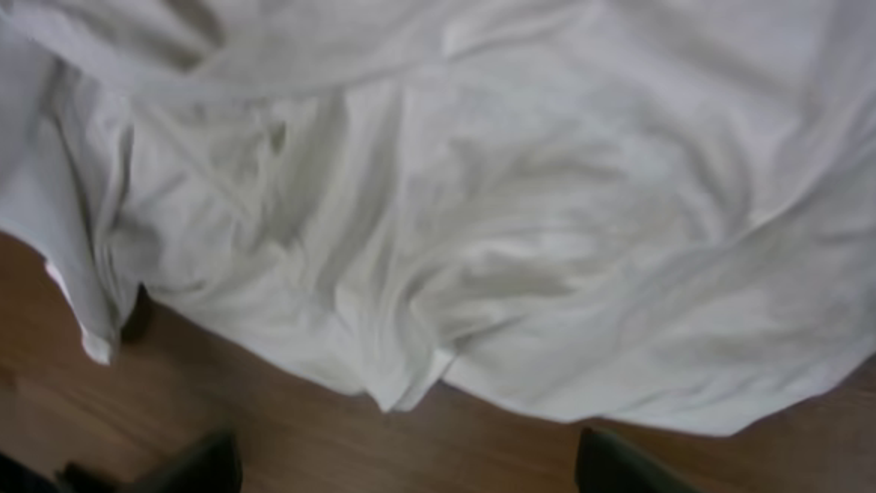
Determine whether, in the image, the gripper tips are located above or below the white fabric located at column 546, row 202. below
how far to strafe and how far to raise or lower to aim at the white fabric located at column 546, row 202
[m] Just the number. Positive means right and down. (0.059, -0.004)
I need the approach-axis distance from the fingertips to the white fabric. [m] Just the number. 0.152
